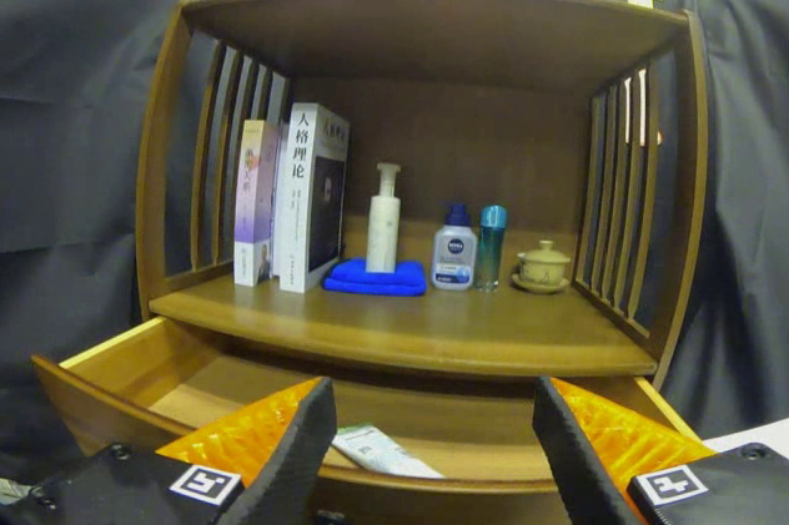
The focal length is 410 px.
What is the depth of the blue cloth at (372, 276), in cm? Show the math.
Actual size ~ 13.1 cm
Edge pixels: (329, 275), (425, 279)
Size in pixels = sqrt((425 - 329)**2 + (279 - 275)**2) = 96 px
Distance from the camera = focal length * actual size / size in pixels = 410 * 13.1 / 96 = 55.9 cm
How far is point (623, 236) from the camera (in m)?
0.483
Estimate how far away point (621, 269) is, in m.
0.471
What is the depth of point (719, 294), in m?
0.943
